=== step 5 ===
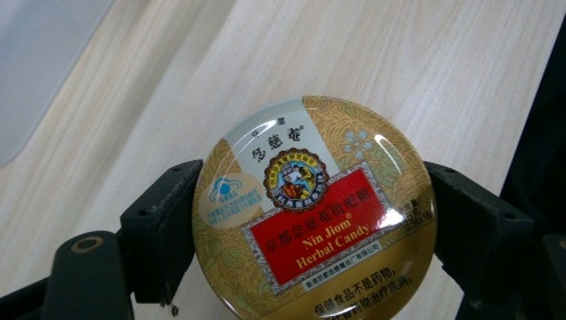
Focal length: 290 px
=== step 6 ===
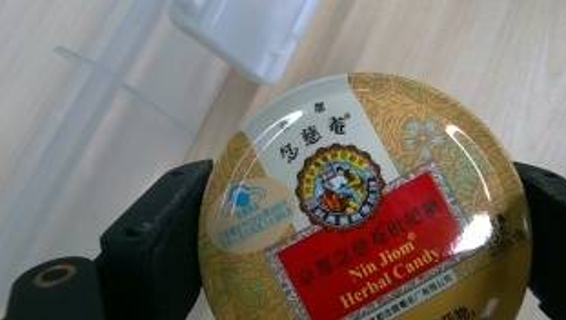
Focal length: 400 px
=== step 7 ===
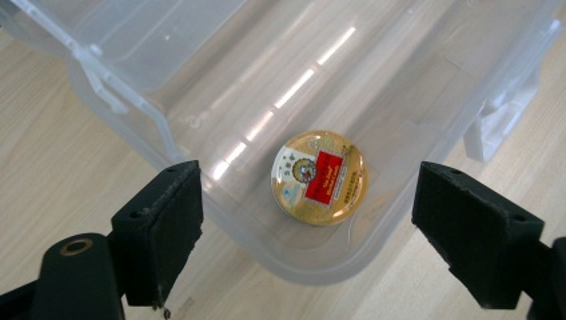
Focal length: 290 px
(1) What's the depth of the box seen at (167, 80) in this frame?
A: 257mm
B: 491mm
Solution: A
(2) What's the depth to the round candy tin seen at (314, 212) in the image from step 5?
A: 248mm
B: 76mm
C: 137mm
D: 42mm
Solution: B
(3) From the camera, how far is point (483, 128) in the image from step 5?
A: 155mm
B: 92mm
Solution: A
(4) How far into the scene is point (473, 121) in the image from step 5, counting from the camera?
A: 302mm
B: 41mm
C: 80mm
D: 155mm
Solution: D
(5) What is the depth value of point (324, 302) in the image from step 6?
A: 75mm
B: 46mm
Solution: A
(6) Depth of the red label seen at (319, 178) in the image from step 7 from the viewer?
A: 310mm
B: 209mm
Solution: B
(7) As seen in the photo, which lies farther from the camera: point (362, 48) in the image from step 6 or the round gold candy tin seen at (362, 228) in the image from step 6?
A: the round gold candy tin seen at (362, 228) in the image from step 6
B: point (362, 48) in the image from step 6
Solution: B
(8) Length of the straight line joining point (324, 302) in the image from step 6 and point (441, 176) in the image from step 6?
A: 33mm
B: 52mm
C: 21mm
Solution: A
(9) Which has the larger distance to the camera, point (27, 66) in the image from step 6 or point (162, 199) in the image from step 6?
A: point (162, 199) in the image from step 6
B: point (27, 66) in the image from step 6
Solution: B
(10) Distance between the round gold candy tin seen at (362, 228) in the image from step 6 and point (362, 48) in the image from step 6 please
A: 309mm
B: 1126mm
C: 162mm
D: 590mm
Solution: C
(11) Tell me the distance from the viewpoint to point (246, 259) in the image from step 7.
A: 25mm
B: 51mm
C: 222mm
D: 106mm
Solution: C
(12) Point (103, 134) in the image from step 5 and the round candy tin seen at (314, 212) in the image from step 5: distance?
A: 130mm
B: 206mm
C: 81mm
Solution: A
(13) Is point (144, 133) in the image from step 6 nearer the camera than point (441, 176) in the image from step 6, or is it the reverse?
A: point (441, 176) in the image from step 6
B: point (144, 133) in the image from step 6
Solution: A
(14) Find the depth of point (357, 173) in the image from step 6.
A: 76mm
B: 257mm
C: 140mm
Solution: A
